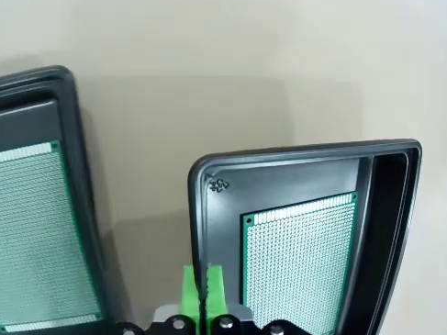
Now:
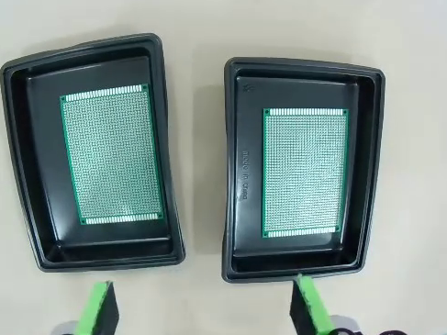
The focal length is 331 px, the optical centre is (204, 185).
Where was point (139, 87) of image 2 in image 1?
[48, 146]
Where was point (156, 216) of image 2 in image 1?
[94, 317]
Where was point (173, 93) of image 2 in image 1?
[98, 150]
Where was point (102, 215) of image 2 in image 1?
[26, 320]
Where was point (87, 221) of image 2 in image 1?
[8, 329]
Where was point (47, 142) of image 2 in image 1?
out of view
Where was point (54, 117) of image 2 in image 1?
out of view
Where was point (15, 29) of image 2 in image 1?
out of view
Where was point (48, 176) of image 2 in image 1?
out of view
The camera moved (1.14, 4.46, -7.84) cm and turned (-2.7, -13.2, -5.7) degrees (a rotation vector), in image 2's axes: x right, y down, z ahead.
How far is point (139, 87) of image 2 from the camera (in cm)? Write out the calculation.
Same point in image 1: (48, 146)
Lens distortion: too large to triangulate
Estimated depth ≈ 26.4 cm
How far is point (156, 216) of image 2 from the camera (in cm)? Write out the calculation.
Same point in image 1: (94, 317)
Lens distortion: too large to triangulate
Estimated depth ≈ 29.6 cm
